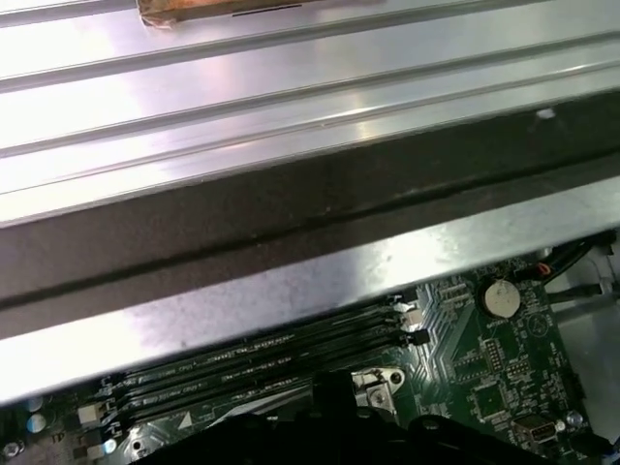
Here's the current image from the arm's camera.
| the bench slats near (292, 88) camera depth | 23.2 cm |
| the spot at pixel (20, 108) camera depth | 21.0 cm |
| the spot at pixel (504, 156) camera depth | 5.0 cm |
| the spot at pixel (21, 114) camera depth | 21.0 cm |
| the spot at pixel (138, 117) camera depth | 21.8 cm |
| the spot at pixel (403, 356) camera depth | 19.5 cm |
